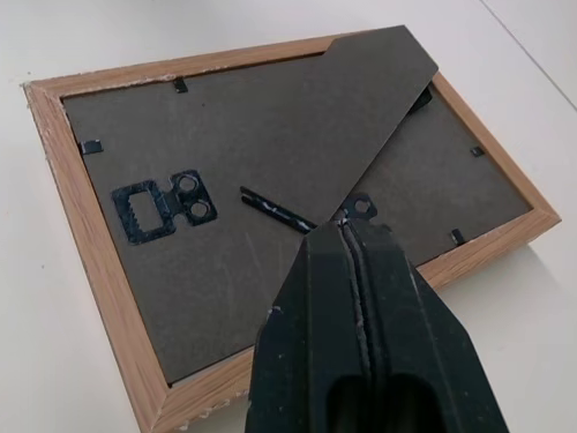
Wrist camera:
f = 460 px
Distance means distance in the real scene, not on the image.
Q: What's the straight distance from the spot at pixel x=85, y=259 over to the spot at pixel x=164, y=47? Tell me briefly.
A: 0.12 m or so.
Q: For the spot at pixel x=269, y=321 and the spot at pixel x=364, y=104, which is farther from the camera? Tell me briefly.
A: The spot at pixel x=364, y=104, by depth.
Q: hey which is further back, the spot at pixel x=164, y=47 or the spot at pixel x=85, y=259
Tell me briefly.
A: The spot at pixel x=164, y=47 sits farther back.
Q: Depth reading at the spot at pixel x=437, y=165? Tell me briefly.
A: It's 0.18 m away.
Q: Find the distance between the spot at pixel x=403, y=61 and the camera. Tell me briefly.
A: The depth is 0.20 m.
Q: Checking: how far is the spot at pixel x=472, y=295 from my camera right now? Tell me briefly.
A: Around 0.19 m.
